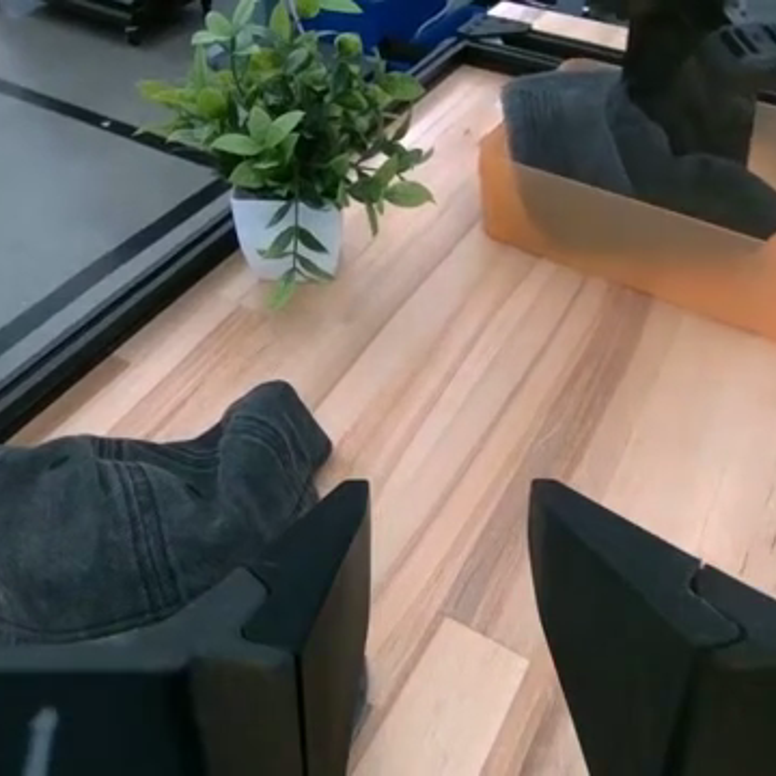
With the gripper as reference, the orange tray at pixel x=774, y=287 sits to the right.
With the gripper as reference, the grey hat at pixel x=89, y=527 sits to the left.
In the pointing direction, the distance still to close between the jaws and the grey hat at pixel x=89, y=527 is 14cm.
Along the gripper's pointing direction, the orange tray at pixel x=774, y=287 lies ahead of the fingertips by 32cm.
